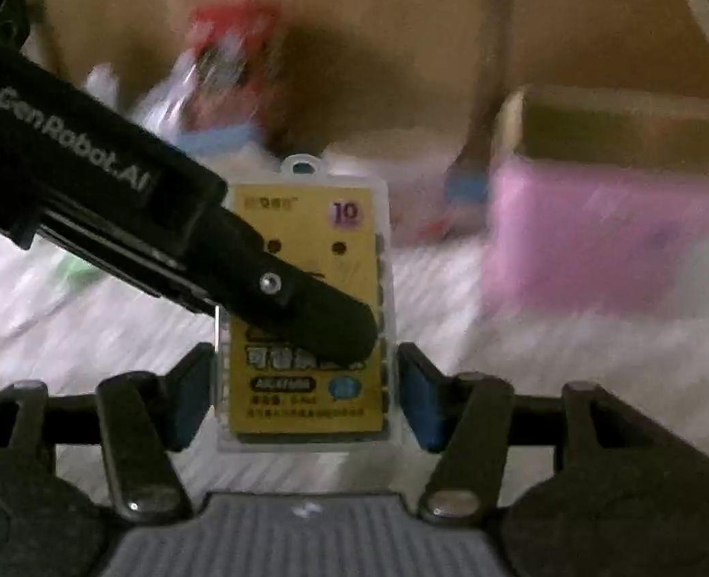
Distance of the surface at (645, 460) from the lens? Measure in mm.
63 mm

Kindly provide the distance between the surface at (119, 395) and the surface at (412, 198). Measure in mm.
247 mm

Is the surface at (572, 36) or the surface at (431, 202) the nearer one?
the surface at (431, 202)

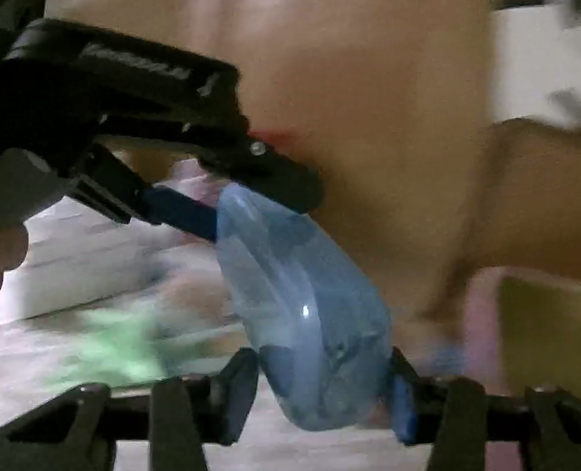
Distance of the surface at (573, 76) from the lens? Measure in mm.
468 mm

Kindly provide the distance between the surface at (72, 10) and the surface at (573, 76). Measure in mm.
880 mm

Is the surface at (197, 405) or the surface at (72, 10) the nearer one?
the surface at (197, 405)

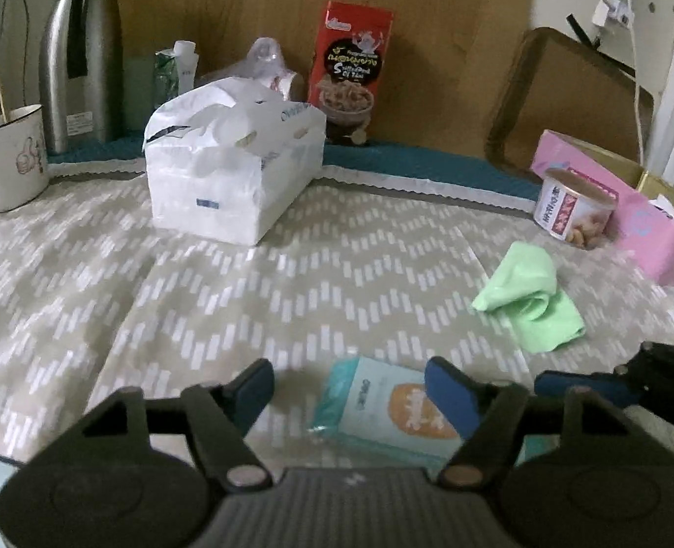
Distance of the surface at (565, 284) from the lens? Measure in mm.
249 mm

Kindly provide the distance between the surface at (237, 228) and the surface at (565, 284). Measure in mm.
247 mm

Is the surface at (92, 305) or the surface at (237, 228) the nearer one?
the surface at (92, 305)

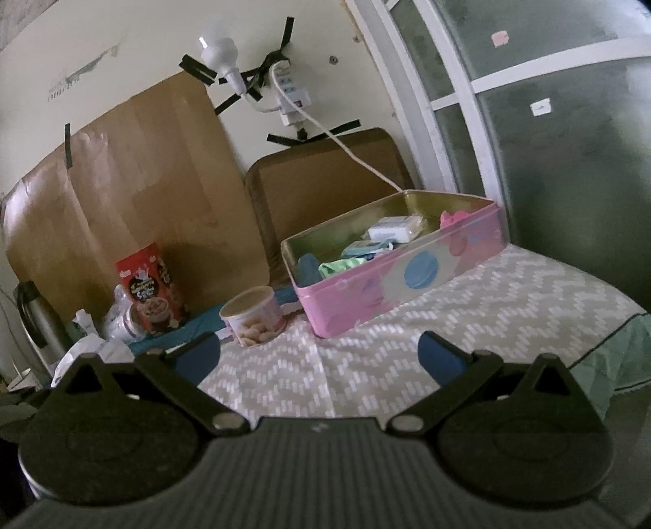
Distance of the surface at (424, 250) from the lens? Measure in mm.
345 mm

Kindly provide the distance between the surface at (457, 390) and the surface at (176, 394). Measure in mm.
71 mm

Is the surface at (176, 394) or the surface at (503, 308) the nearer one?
the surface at (176, 394)

